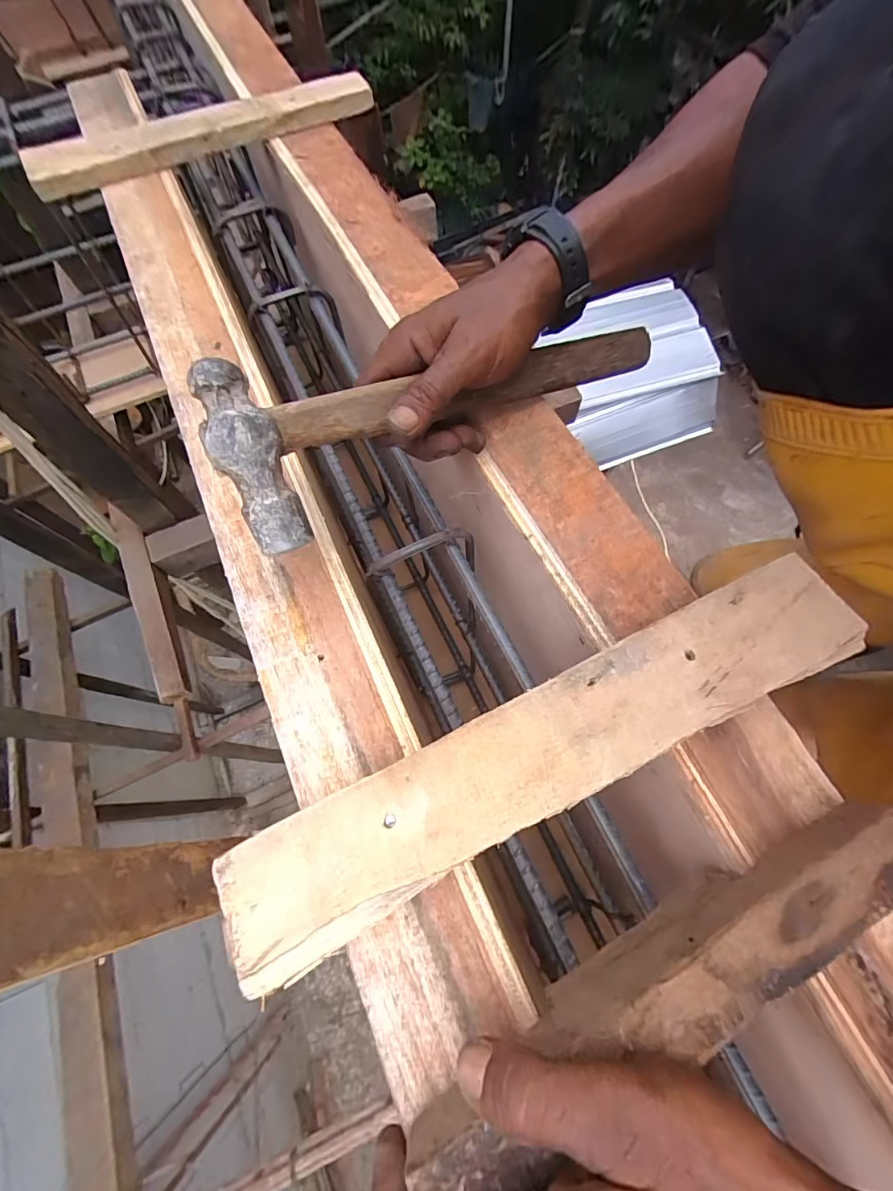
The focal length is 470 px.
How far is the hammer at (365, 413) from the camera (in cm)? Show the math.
Edge pixels: (187, 382), (652, 350)
True size across the view: about 29.3 cm
Size in the image = sqrt((652 - 187)^2 + (382 - 350)^2) = 466 px
Distance = focal length * true size / size in the image = 470 * 29.3 / 466 = 29.6 cm
